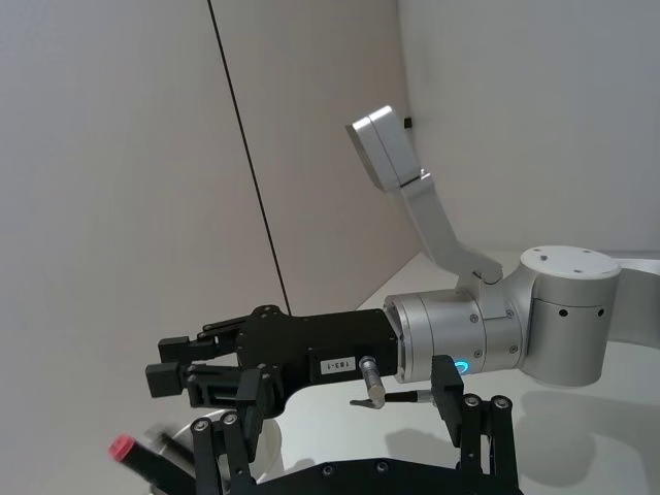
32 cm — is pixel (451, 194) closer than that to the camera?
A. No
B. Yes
A
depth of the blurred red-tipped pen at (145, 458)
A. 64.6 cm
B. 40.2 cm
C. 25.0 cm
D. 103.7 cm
C
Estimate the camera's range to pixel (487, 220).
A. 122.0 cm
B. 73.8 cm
B
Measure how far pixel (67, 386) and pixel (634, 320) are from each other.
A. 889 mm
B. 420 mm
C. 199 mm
B
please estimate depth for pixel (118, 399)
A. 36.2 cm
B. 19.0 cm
A
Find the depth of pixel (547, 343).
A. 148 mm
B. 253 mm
B
